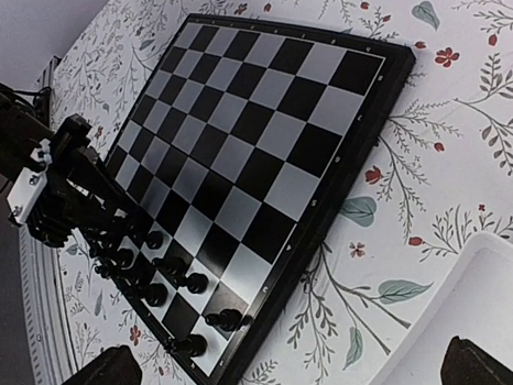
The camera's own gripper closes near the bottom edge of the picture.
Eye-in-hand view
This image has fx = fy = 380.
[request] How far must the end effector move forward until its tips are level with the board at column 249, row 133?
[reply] 8.4 in
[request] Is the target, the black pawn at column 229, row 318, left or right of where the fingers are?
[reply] left
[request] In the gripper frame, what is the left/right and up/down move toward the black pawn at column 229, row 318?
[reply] left 1.5 in; down 3.9 in
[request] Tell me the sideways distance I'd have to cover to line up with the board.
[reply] left 1.0 in
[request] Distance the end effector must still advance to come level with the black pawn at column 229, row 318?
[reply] 4.5 in
